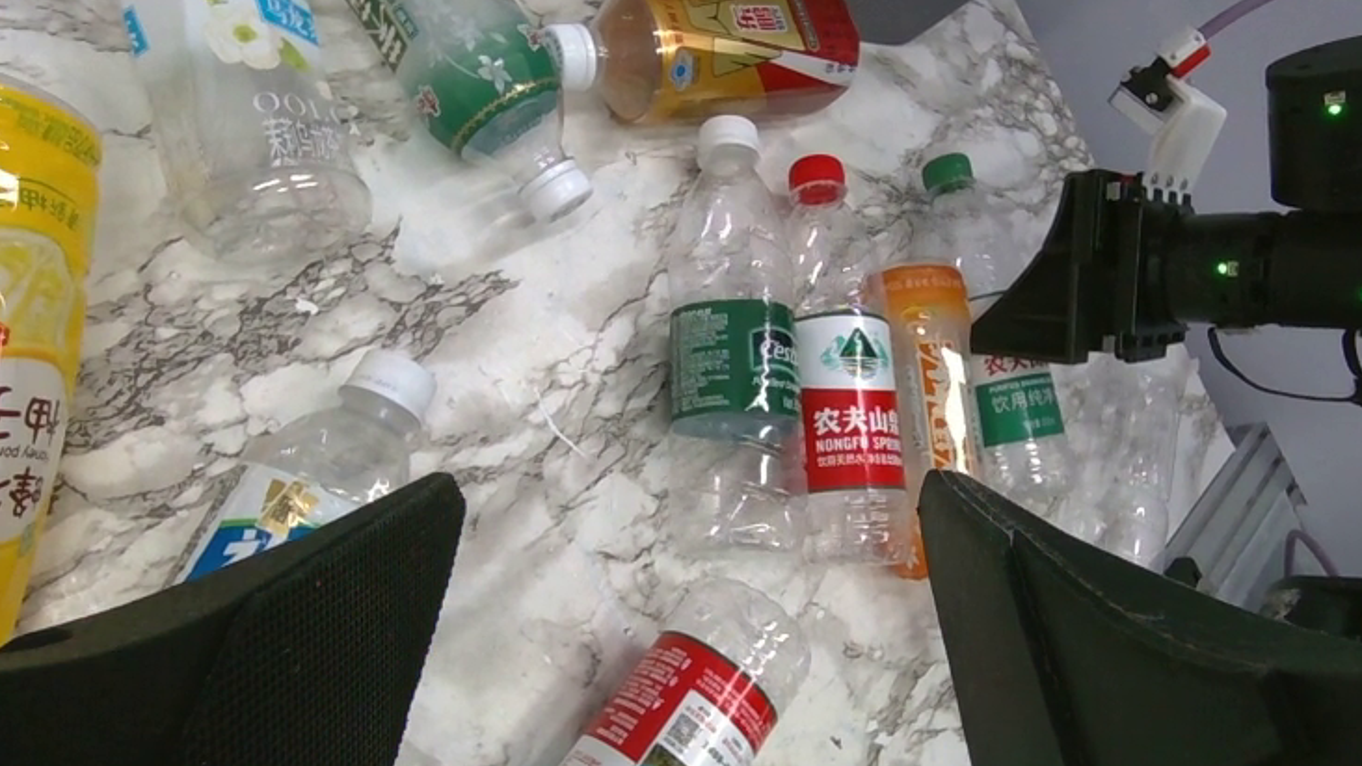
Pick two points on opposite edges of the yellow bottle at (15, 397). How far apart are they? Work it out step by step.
Real size ≈ 16.0 cm
Endpoints: (15, 80), (15, 621)
Size in pixels = 621 - 80 = 541 px
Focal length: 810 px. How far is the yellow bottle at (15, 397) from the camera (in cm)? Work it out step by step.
Depth = focal length * real size / size in pixels = 810 * 16.0 / 541 = 24.0 cm
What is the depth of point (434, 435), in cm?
34.5
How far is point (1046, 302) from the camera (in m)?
0.45
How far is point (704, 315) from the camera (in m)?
0.37
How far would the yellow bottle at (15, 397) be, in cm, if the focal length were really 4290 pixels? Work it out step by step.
Depth = focal length * real size / size in pixels = 4290 * 16.0 / 541 = 126.9 cm
